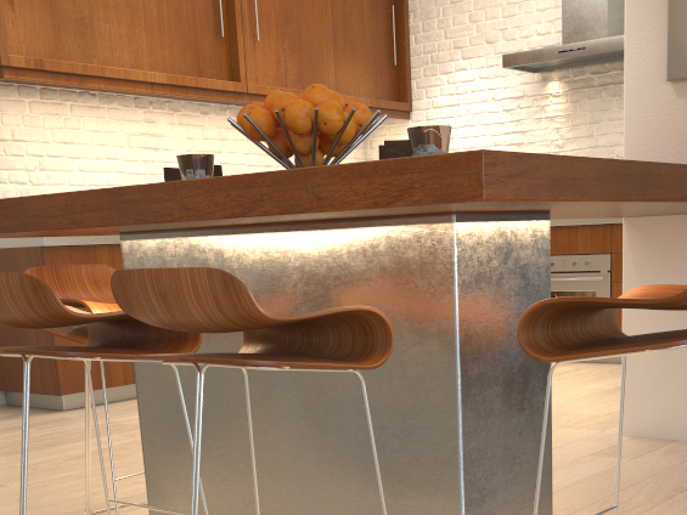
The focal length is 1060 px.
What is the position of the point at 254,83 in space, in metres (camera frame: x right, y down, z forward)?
(-0.54, -1.03, 7.00)

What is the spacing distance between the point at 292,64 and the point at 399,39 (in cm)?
121

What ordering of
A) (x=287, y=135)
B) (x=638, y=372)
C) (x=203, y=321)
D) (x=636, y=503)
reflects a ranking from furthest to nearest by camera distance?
(x=638, y=372)
(x=636, y=503)
(x=287, y=135)
(x=203, y=321)

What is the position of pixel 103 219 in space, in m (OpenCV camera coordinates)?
(-0.47, -0.07, 2.17)

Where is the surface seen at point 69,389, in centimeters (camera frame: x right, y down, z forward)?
(-143, 68, 561)

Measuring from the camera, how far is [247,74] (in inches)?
272

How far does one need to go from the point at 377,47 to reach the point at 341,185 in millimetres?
6369

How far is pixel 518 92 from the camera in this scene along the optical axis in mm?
7588

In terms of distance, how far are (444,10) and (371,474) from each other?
611 centimetres

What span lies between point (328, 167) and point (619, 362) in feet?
16.7

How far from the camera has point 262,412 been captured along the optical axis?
2.49 metres

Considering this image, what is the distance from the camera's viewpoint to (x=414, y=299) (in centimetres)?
219

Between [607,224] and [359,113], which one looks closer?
[359,113]

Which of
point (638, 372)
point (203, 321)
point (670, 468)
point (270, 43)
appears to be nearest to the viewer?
point (203, 321)

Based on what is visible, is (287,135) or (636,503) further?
(636,503)

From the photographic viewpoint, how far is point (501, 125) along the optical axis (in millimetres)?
7681

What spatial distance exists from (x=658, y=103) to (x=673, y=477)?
143 centimetres

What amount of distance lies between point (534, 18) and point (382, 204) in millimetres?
6077

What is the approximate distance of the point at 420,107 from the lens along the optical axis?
813 centimetres

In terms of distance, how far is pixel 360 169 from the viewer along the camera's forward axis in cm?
175

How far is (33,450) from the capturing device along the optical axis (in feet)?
14.8

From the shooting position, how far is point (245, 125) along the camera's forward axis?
8.21 ft
